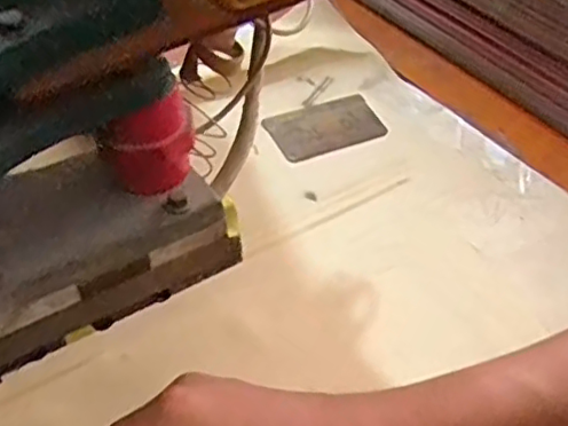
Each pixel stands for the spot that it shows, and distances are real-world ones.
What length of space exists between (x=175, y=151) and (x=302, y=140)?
0.22 m

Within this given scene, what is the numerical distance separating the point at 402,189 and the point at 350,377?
0.466 ft

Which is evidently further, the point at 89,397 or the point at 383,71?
the point at 383,71

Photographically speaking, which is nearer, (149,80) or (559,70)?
(149,80)

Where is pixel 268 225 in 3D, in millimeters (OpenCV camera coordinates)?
(-9, 7, 435)

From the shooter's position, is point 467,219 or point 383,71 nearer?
point 467,219

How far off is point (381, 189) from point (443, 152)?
61 mm

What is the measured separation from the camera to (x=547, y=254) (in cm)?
42.3

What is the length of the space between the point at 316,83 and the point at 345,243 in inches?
6.31

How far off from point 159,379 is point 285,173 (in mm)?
167

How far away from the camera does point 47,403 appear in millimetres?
356

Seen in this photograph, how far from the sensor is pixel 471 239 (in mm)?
434

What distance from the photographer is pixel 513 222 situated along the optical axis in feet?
1.46

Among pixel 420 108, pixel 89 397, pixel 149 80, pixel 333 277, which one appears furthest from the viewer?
pixel 420 108

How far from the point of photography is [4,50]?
0.23m

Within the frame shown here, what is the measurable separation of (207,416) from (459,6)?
40.7 cm

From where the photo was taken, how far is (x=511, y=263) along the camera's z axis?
42.3 cm

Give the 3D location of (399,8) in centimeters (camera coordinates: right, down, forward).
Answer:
(9.7, -17.2, 59.0)

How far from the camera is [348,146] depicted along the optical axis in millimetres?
493

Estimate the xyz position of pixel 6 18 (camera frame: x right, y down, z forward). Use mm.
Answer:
(-88, -62, 229)

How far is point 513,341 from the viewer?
0.38 meters

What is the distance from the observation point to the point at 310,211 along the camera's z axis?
0.45 metres

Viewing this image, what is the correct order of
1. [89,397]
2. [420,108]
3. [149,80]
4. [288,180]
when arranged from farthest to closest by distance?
[420,108]
[288,180]
[89,397]
[149,80]
